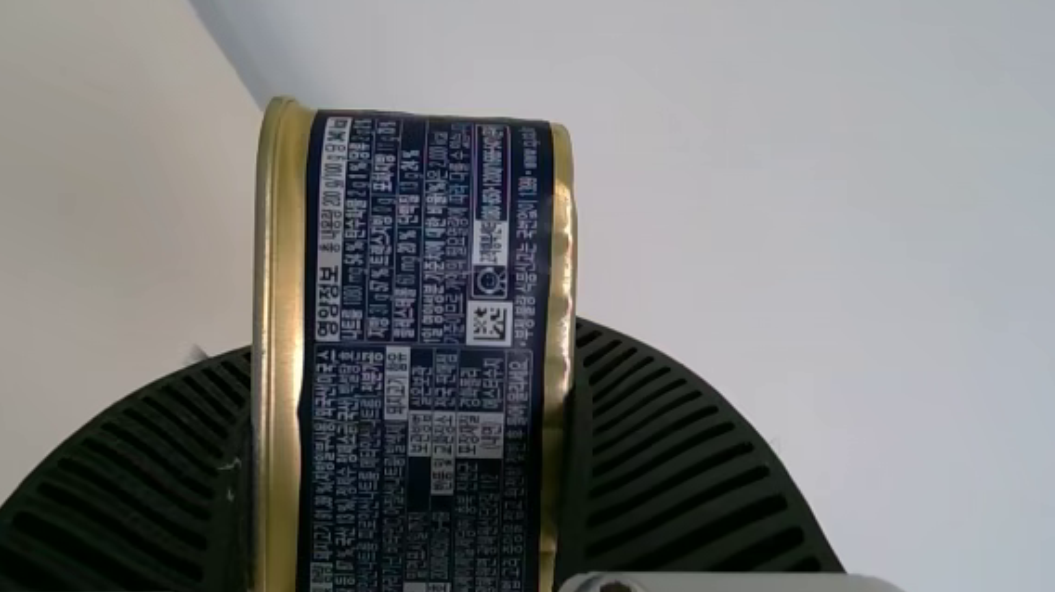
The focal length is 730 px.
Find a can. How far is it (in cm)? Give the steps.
Position in the image: (418, 234)
Opposite edges: (252, 380), (568, 386)
Size in the image = sqrt((568 - 252)^2 + (386 - 380)^2) = 316 px
Actual size: about 4.6 cm
Distance from the camera = focal length * actual size / size in the image = 730 * 4.6 / 316 = 10.6 cm
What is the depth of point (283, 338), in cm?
10.4
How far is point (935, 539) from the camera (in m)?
0.904
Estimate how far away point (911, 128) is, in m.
0.553
